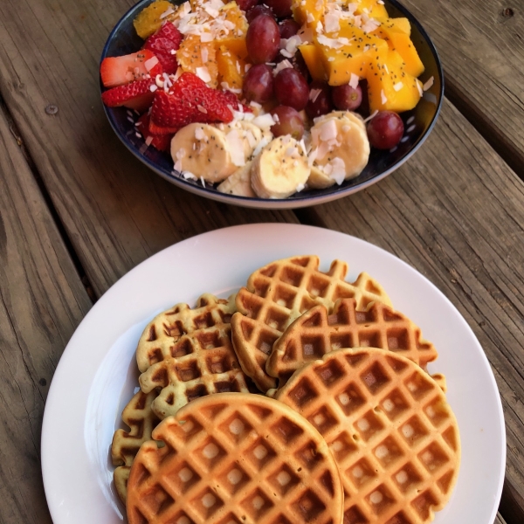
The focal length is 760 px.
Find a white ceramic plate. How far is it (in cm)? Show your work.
Location: (224, 272)
Edge pixels: (56, 370), (482, 353)
Apparent size = √((482 − 56)² + (370 − 353)²) = 426 px
Physical size ≈ 21.8 cm
Depth = focal length × physical size ÷ apparent size = 760 × 21.8 ÷ 426 = 38.9 cm
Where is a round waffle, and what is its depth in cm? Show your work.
Location: (235, 466)
Edge pixels: (132, 468), (336, 466)
Apparent size = √((336 − 132)² + (468 − 466)²) = 204 px
Physical size ≈ 9.3 cm
Depth = focal length × physical size ÷ apparent size = 760 × 9.3 ÷ 204 = 34.6 cm
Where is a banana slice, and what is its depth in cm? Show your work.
Location: (337, 148)
Edge pixels: (321, 188), (351, 112)
Apparent size = √((351 − 321)² + (188 − 112)²) = 82 px
Physical size ≈ 4.6 cm
Depth = focal length × physical size ÷ apparent size = 760 × 4.6 ÷ 82 = 42.6 cm
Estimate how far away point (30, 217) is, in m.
0.442
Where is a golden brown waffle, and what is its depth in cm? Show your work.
Location: (346, 335)
Edge pixels: (274, 344), (419, 328)
Apparent size = √((419 − 274)² + (344 − 328)²) = 146 px
Physical size ≈ 7.3 cm
Depth = focal length × physical size ÷ apparent size = 760 × 7.3 ÷ 146 = 38.0 cm
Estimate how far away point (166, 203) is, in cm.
45.1
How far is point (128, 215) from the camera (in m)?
0.446
